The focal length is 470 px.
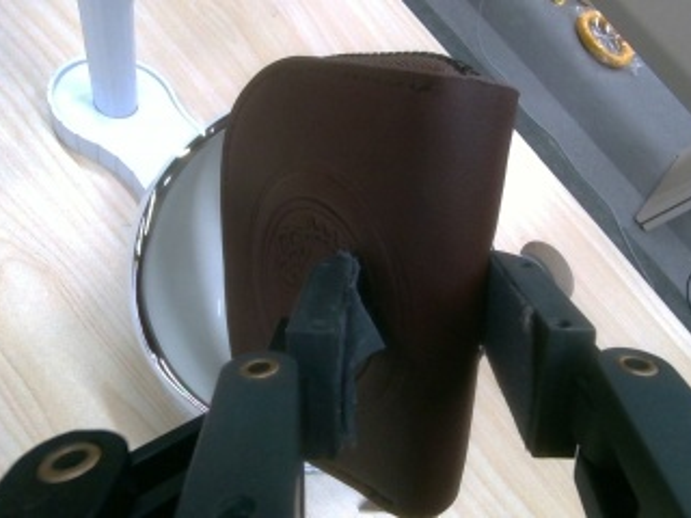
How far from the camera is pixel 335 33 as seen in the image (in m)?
0.339

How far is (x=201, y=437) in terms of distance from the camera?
0.056 metres

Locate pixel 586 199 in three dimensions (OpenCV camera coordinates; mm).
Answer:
(790, -195, 1485)

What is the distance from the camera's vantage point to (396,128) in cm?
8.3

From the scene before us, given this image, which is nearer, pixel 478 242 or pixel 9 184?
pixel 478 242

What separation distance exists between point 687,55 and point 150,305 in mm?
1513

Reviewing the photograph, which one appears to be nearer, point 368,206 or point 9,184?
point 368,206

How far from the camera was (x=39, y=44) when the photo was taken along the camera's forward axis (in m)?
0.256

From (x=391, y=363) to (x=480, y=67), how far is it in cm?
165.4

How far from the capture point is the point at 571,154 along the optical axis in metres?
1.545

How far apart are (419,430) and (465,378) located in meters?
0.014

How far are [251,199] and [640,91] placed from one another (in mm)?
2277

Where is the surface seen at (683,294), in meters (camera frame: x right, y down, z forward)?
(1.105, 0.116, 1.453)

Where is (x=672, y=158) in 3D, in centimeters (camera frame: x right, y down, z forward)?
(130.9, -40.2, 178.0)

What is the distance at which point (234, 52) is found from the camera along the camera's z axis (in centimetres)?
29.9

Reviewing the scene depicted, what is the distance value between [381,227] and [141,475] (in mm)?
54

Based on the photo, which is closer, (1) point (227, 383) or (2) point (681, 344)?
(1) point (227, 383)

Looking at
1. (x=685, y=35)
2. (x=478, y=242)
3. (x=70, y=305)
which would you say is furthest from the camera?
(x=685, y=35)

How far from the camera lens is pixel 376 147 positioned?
86 mm

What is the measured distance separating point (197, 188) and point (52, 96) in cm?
12.4

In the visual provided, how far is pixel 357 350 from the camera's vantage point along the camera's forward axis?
8.5 centimetres

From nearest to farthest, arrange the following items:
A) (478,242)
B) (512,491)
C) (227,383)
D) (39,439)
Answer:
(227,383), (478,242), (39,439), (512,491)

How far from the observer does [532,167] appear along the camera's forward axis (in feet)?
1.211
